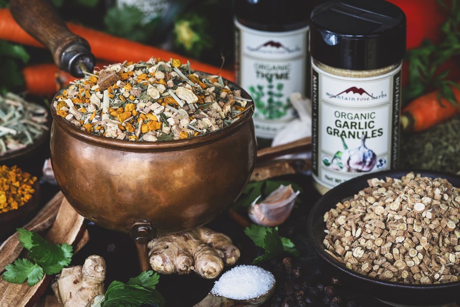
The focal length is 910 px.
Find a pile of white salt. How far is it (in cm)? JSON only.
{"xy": [244, 283], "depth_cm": 48.5}
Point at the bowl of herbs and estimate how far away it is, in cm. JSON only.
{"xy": [153, 145], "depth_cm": 45.3}
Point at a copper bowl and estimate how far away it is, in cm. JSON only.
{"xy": [153, 175], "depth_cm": 46.0}
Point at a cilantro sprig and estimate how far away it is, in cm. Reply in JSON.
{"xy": [37, 259], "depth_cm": 49.6}
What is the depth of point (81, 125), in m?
0.472
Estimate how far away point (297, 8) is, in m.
0.603
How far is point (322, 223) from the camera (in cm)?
51.0
